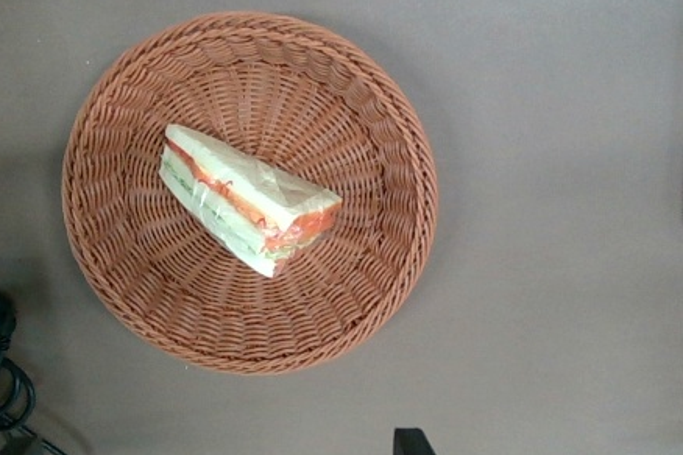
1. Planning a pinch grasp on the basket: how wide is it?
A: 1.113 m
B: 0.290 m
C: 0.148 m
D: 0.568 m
B
